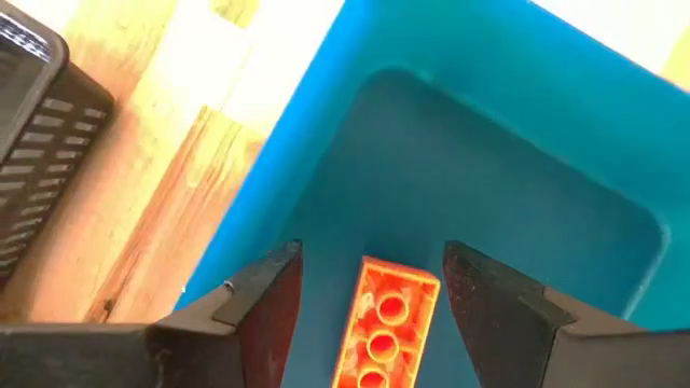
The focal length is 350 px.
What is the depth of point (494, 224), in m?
0.169
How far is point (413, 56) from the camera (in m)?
0.157
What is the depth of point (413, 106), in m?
0.167
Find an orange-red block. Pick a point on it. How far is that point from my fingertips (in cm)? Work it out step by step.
Where the fingertips would meet: pixel (379, 258), depth ≈ 11.0 cm
Orange-red block: pixel (396, 292), depth ≈ 14.4 cm
Ahead = object depth - fingertip depth = 14.4 - 11.0 = 3.4 cm
Right of the fingertips ≈ 1.0 cm
Down from the fingertips ≈ 2.0 cm
Total distance = √(ahead² + right² + down²) = √(3.4² + 1.0² + 2.0²) = 4.1 cm
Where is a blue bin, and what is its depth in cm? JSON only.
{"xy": [475, 130], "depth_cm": 16.8}
